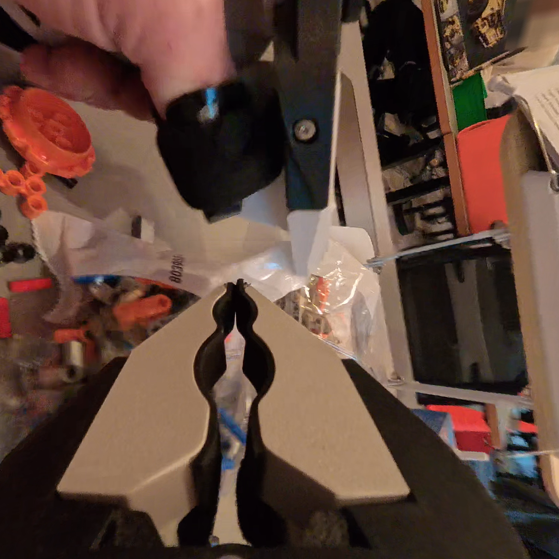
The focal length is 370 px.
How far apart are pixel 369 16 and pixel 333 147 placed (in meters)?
2.494

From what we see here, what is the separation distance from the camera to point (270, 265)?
187 millimetres

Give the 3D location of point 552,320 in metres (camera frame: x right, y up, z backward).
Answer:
(0.192, -0.033, -0.293)

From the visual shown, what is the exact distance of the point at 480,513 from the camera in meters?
0.062

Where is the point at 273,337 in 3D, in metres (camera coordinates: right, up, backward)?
(-0.003, -0.016, -0.101)

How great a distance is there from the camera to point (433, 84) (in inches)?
64.87

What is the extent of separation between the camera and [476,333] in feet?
4.155

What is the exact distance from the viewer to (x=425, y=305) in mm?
1337

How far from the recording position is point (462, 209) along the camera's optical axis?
1.539 m

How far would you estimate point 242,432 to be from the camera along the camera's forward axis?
0.193 meters

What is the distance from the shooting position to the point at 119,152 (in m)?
0.200

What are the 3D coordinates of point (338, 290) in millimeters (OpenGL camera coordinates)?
(41, -10, -283)

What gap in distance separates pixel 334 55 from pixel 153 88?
4.8cm

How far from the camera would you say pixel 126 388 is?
0.257 feet
